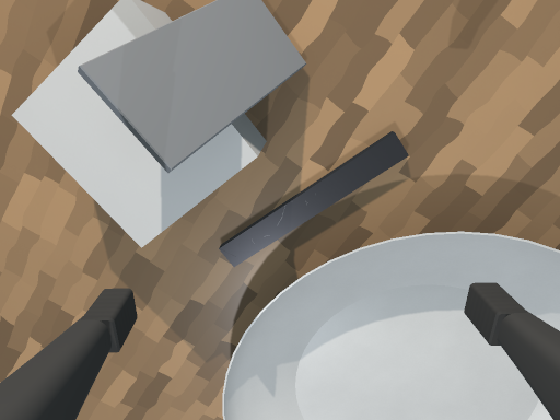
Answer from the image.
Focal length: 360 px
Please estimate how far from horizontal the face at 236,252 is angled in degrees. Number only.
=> 0
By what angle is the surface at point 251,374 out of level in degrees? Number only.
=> 29
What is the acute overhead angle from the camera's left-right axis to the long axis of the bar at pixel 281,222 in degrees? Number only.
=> 36
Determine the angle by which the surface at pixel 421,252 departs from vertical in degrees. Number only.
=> 62
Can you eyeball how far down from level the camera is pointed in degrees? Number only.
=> 70
